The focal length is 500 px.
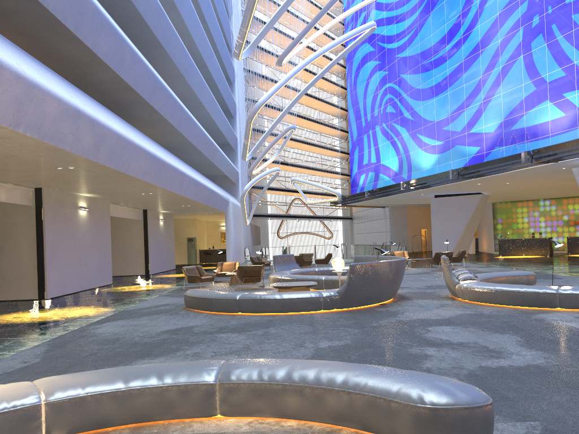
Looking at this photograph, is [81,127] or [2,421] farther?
[81,127]

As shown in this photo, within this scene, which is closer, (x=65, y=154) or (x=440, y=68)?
(x=65, y=154)

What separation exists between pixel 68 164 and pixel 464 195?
1030 inches

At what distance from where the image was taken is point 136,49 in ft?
45.5

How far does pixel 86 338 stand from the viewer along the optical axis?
8365mm

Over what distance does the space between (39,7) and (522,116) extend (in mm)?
19697

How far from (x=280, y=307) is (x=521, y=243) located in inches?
1015

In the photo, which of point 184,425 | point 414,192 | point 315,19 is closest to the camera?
point 184,425

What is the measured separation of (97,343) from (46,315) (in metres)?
4.55

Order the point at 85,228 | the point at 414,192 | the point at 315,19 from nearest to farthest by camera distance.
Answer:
the point at 85,228 < the point at 315,19 < the point at 414,192

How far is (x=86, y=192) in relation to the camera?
1749 cm

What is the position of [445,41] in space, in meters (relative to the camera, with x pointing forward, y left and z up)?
(27.89, -8.67, 10.72)

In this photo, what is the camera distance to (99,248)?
19494 mm

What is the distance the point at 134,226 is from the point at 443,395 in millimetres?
24562

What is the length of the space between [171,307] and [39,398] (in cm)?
829

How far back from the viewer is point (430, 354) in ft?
20.8

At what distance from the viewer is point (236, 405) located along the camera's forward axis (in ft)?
13.7

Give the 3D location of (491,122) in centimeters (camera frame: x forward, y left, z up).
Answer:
(2445, -986, 546)

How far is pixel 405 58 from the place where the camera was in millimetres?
32034

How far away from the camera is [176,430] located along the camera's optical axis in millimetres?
4060

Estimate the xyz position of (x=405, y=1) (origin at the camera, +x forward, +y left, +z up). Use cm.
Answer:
(3189, -736, 1478)

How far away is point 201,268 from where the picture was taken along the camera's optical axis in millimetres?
17594

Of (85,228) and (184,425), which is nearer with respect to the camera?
(184,425)
